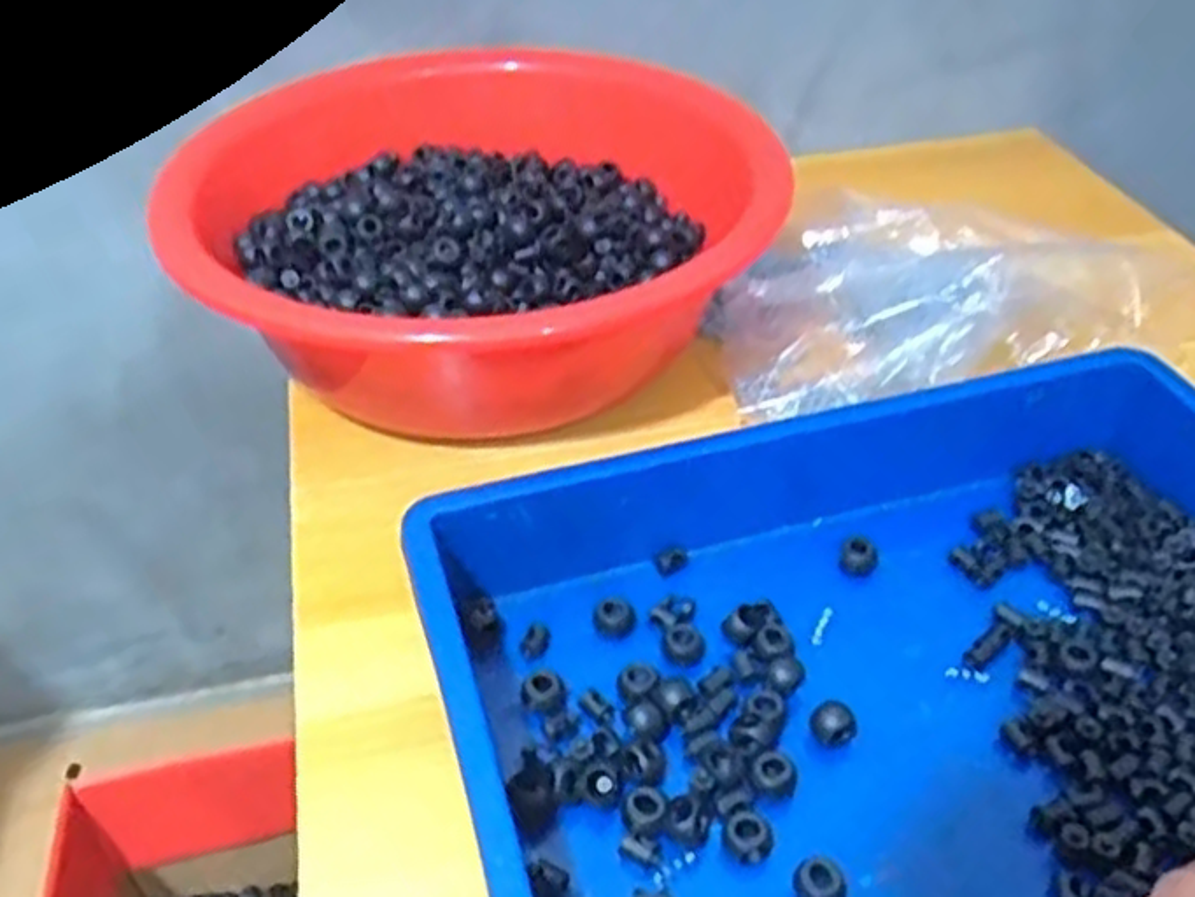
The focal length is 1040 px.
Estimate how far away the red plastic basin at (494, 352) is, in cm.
62.2
